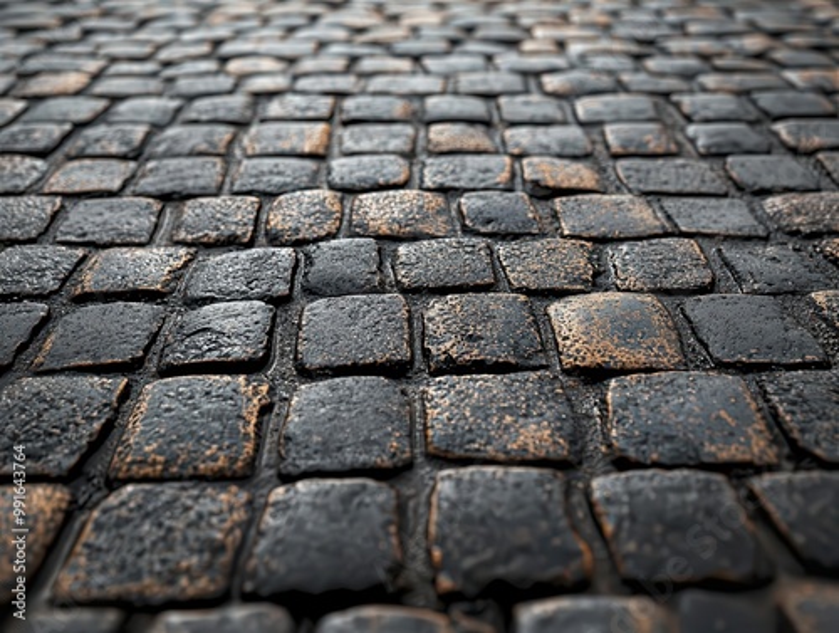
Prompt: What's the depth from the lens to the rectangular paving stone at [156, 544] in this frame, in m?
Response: 0.475m

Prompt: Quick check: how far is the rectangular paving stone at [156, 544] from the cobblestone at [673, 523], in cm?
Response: 29.9cm

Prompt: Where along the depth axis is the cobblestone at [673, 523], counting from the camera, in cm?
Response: 47.7cm

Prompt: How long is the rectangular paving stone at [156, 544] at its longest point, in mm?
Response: 117mm

